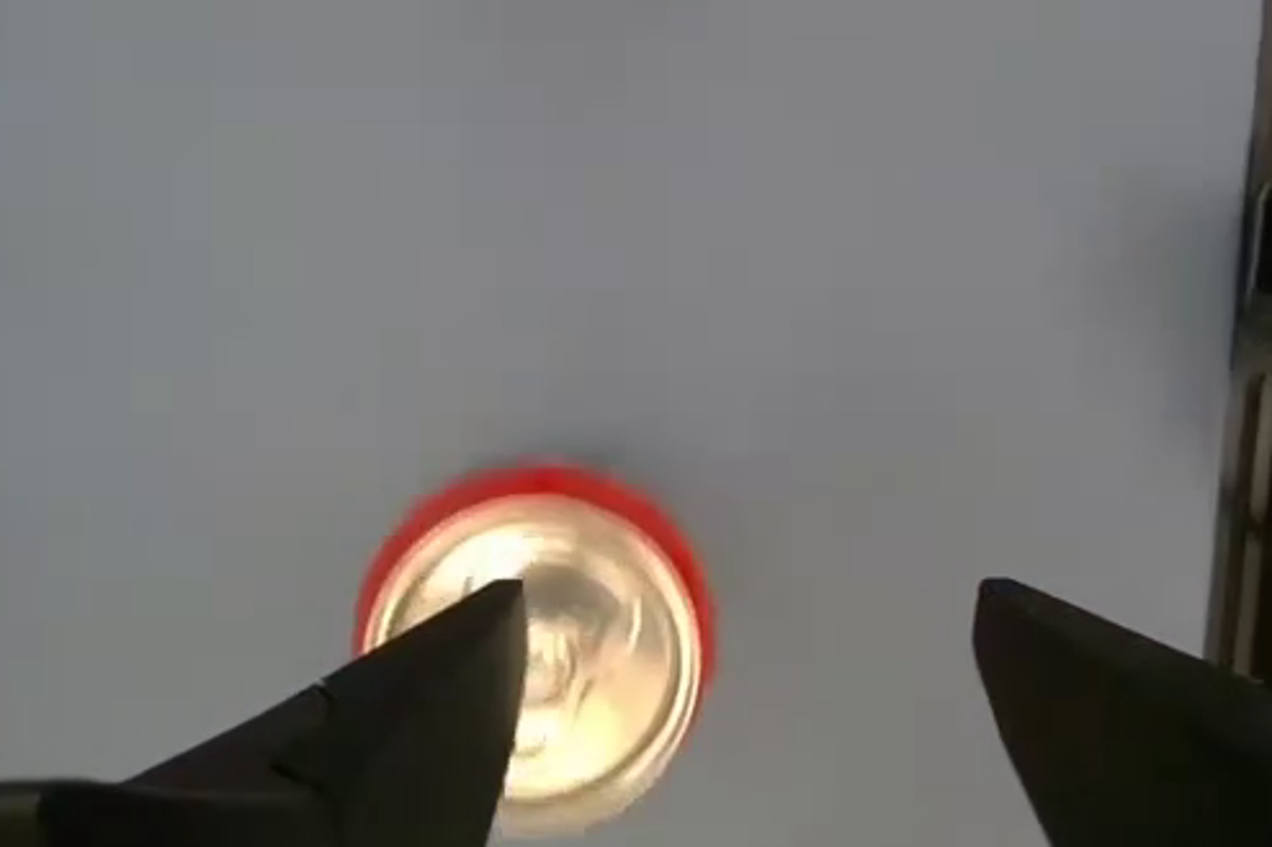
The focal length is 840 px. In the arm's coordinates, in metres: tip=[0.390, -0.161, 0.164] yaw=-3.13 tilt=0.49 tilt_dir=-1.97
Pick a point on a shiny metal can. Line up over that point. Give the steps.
Shiny metal can: at (544, 526)
Going straight down, the gripper lands at: (673, 597)
Gap right in the picture ≈ -0.025 m
Gap up in the picture ≈ 0.014 m
Picture right, in the arm's axes = (cos(yaw), sin(yaw)) = (cos(-3.13), sin(-3.13)) = (-1.000, -0.012)
Picture up, in the arm's axes = (-sin(yaw), cos(yaw)) = (0.012, -1.000)
Move = gap right · picture right + gap up · picture up = -0.025 · (-1.000, -0.012) + 0.014 · (0.012, -1.000) = (0.025, -0.014) m
New position = tip + move = (0.390, -0.161) + (0.025, -0.014) = (0.415, -0.175) m
Length of the move = √(0.025² + (-0.014)²) = 0.029 m
Already lined up (within 0.02 m)? 0.029 ≥ 0.02, so no
